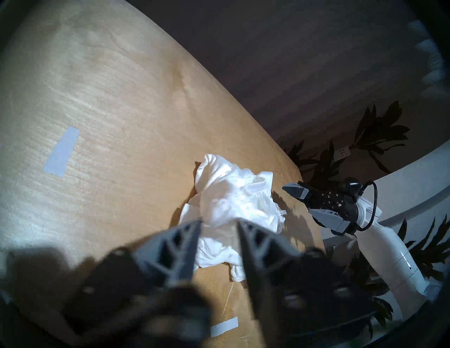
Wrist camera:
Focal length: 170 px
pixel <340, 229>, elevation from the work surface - 12 cm.
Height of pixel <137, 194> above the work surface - 0 cm.
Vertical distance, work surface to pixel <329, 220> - 11 cm.
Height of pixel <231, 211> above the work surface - 6 cm.
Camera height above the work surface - 14 cm.
